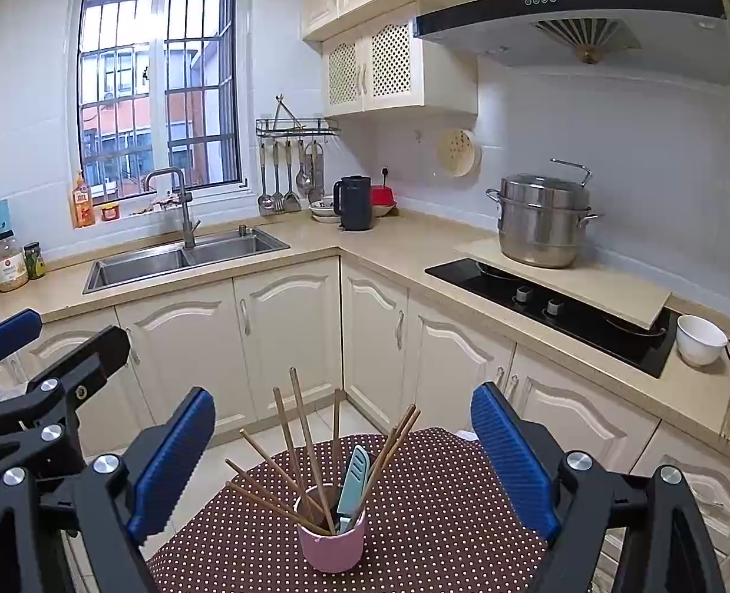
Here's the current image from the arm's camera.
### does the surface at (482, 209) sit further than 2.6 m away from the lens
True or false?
False.

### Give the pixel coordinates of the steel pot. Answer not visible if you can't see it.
(541, 222)

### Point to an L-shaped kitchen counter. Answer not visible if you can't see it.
(400, 245)

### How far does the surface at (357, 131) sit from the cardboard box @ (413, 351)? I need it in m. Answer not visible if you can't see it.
not visible

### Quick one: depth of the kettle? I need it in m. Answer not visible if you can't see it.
1.55 m.

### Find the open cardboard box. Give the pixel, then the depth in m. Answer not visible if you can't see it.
not visible

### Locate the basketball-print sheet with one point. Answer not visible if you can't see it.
not visible

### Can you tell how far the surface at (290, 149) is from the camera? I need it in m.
1.72 m.

